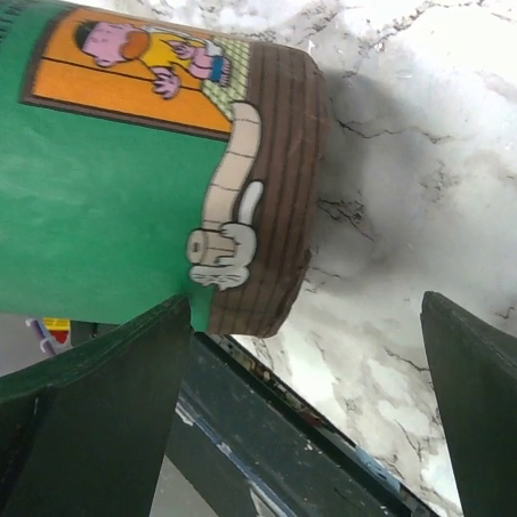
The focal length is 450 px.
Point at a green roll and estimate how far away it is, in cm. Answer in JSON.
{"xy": [138, 156], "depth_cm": 12.6}
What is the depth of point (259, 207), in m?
0.136
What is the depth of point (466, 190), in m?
0.171
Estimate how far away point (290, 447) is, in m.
0.268
